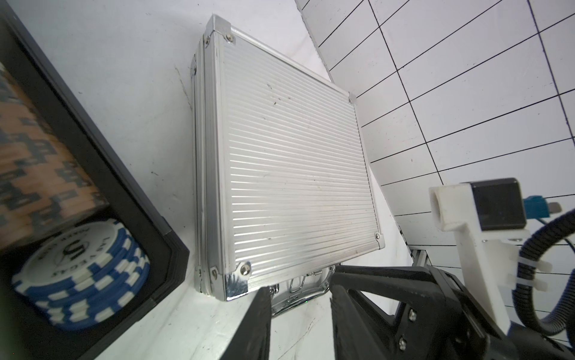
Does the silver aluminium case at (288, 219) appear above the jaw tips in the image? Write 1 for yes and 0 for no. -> 1
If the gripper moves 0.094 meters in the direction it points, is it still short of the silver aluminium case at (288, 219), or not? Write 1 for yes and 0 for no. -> 0
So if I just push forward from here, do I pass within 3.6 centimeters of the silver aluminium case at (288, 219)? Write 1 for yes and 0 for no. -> 1
